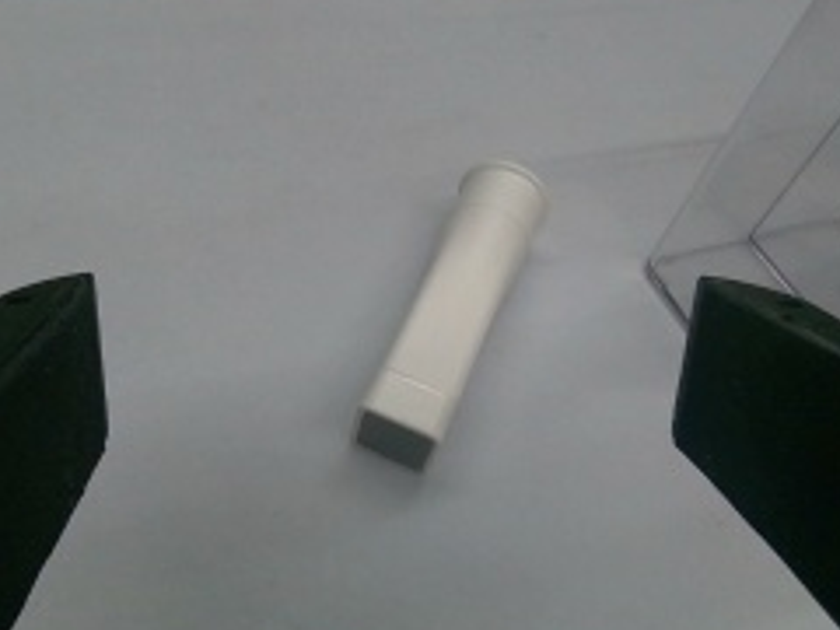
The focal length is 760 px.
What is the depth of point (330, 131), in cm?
25.5
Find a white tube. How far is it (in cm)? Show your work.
Position in the image: (453, 309)
Opposite edges: (418, 296), (488, 328)
Size in pixels = √((488 − 418)² + (328 − 296)²) = 77 px
Physical size ≈ 1.9 cm
Depth = focal length × physical size ÷ size in pixels = 760 × 1.9 ÷ 77 = 18.8 cm
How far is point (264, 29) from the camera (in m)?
0.287
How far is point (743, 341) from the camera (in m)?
0.093
